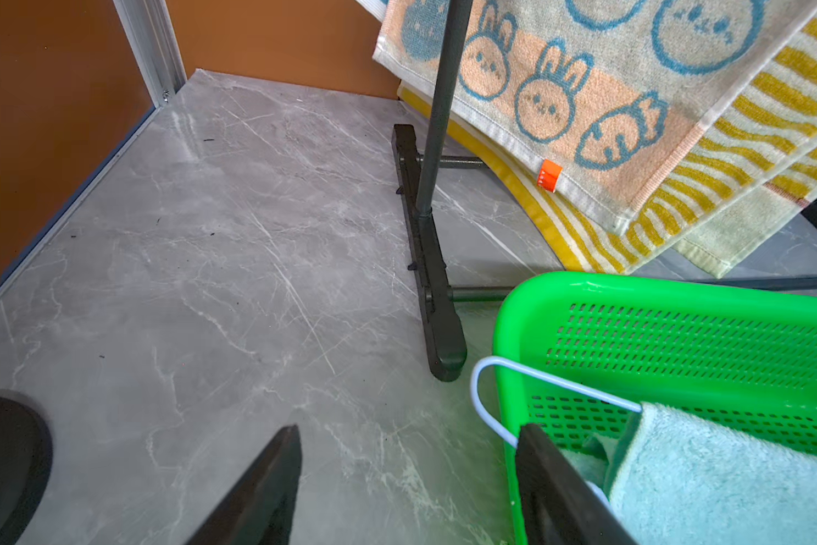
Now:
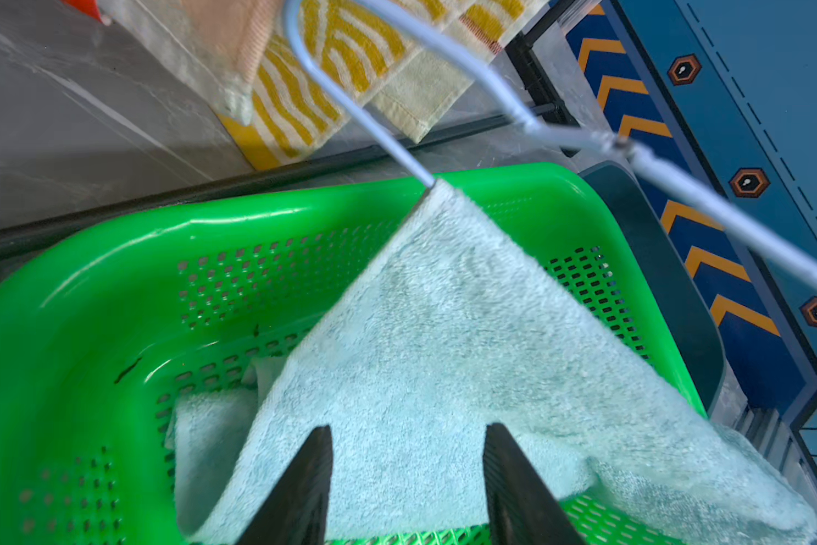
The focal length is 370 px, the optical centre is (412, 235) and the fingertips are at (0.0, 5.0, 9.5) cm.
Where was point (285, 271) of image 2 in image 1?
[617, 335]
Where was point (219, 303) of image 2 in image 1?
[570, 348]
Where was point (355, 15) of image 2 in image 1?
[673, 187]
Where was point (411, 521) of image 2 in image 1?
out of view
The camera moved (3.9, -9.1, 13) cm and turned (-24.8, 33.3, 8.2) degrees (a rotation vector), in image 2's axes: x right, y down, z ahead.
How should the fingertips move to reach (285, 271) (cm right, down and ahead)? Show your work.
In image 1: (617, 335)
Lens distortion: small, but non-square pixels can throw off triangulation
Estimated depth: about 19.6 cm
Right of the camera = (x - centre x) * depth / focal length = (285 - 412) * 19.6 / 370 = -6.7 cm
Down from the camera = (y - centre y) * depth / focal length = (271 - 235) * 19.6 / 370 = 1.9 cm
From the fingertips = (right, down, depth) - fingertips = (-6.7, 1.9, 19.6) - (0.0, 5.0, 9.5) = (-6.7, -3.1, 10.1) cm
Between the fingers? no
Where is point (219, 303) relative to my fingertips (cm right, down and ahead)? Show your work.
In image 1: (570, 348)
Lens distortion: small
With the camera's turn undone = (570, 348) rotated by (24.8, -33.3, -8.2) degrees = (344, 172)
Parallax in y = 172 - 303 = -131 px
Pixels from centre = 172 - 235 = -63 px
Depth = (focal length * move down - pixels from centre * move ahead) / parallax = (370 * (-9.1) - (-63) * 13) / (-131) = (-3367 - (-819)) / (-131) = -2548 / (-131) = 19.5 cm
Right of the camera: about -10.2 cm
Down from the camera: about 3.3 cm
From the fingertips = (right, down, depth) - fingertips = (-10.2, 3.3, 19.5) - (0.0, 5.0, 9.5) = (-10.2, -1.7, 10.0) cm
Between the fingers? no
